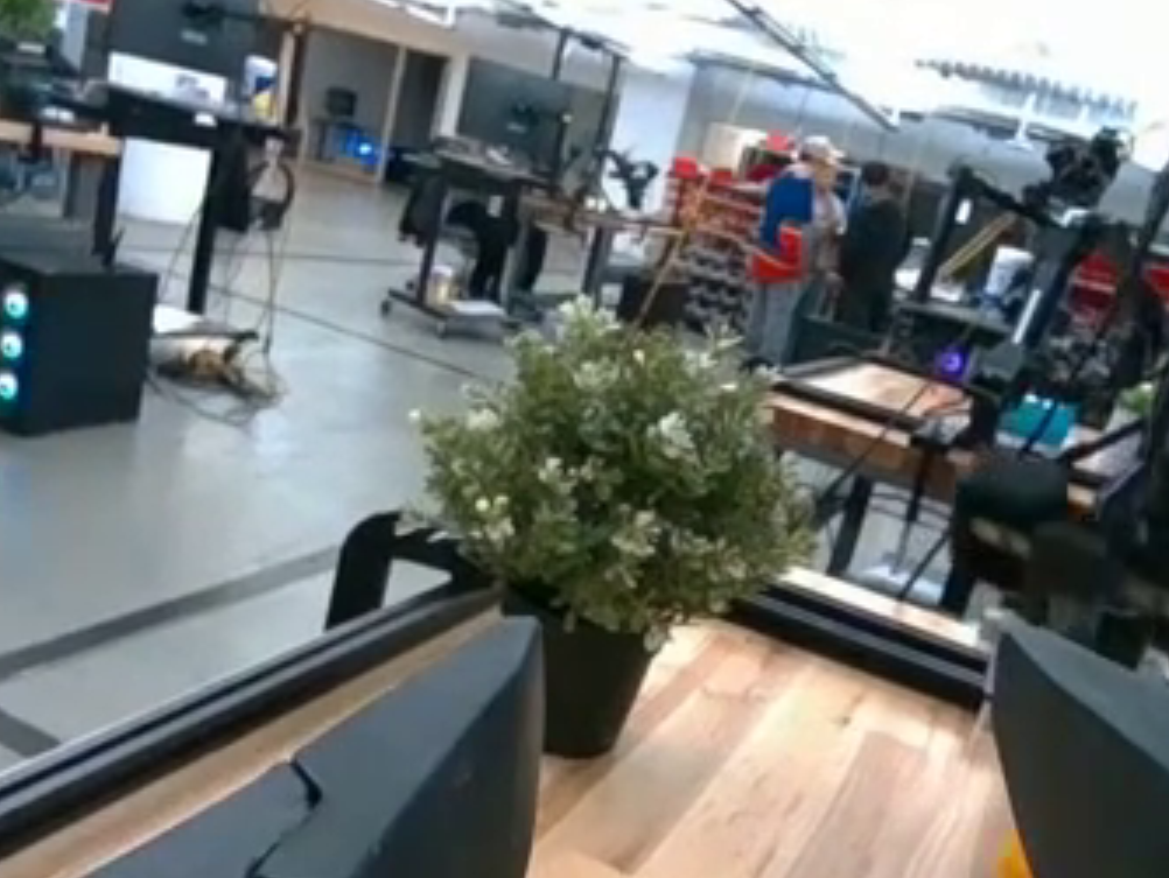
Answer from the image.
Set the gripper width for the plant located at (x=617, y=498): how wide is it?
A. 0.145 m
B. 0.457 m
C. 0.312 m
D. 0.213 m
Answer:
A
